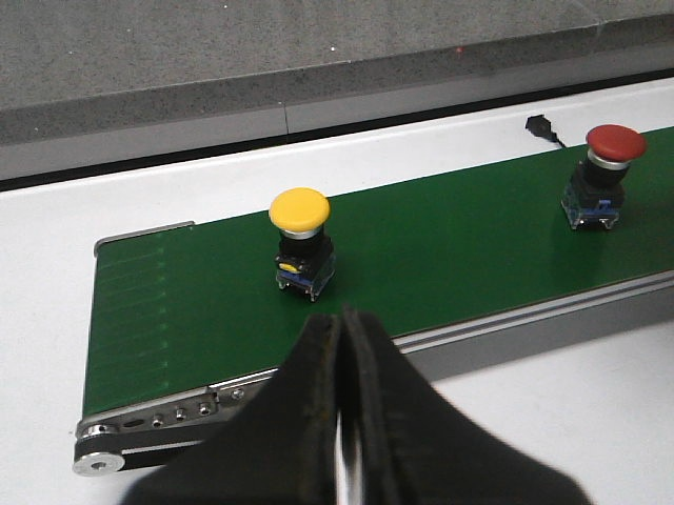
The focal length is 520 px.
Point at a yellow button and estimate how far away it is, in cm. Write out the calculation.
Pixel: (300, 209)
Endpoints: (270, 209), (329, 209)
Apparent span = 329 − 270 = 59 px
Real span ≈ 3.7 cm
Depth = focal length × real span / apparent span = 520 × 3.7 / 59 = 32.6 cm
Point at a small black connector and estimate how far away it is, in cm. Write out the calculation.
Pixel: (539, 125)
Endpoints: (529, 116), (555, 142)
Apparent span = √((555 − 529)² + (142 − 116)²) = 37 px
Real span ≈ 4.3 cm
Depth = focal length × real span / apparent span = 520 × 4.3 / 37 = 60.4 cm
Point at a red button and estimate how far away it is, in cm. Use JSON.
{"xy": [614, 142], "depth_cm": 35.5}
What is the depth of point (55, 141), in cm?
55.2
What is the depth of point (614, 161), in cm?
35.3
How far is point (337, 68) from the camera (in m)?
0.556
